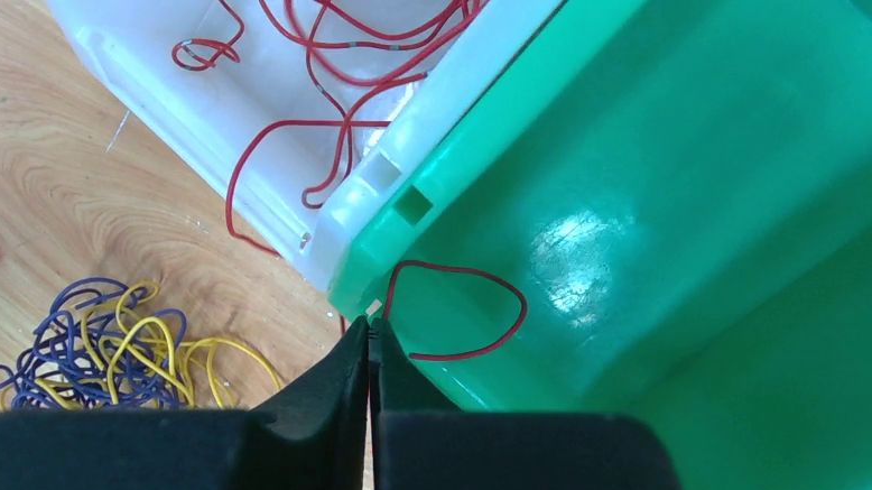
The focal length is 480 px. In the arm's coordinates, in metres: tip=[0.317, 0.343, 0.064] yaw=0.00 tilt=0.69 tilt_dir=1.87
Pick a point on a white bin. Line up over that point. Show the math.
White bin: at (206, 109)
Spot straight below the gripper: (405, 291)
Offset right in the picture ≈ -0.056 m
Offset up in the picture ≈ 0.067 m
Picture right, in the arm's axes = (cos(yaw), sin(yaw)) = (cos(0.00), sin(0.00)) = (1.000, 0.000)
Picture up, in the arm's axes = (-sin(yaw), cos(yaw)) = (0.000, 1.000)
Move = offset right × picture right + offset up × picture up = -0.056 × (1.000, 0.000) + 0.067 × (0.000, 1.000) = (-0.056, 0.067) m
New position = tip + move = (0.317, 0.343) + (-0.056, 0.067) = (0.261, 0.410) m
Length of the move = √((-0.056)² + 0.067²) = 0.087 m
Lined up already (within 0.02 m)? 0.087 ≥ 0.02, so no
